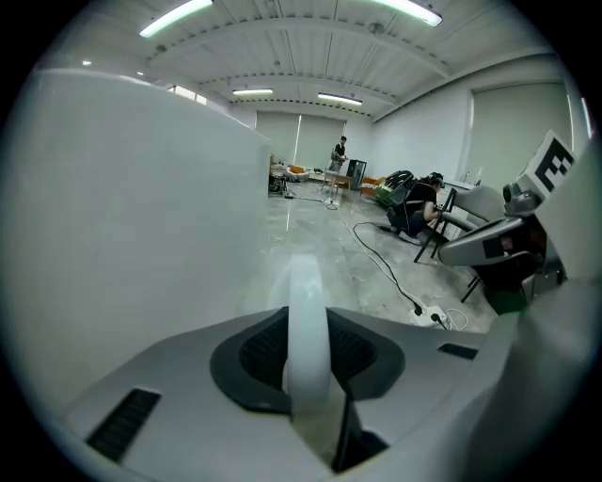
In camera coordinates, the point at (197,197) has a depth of 6.8 inches.
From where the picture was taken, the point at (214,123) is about 6.4 inches away.
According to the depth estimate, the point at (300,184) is 146.7 inches from the camera.
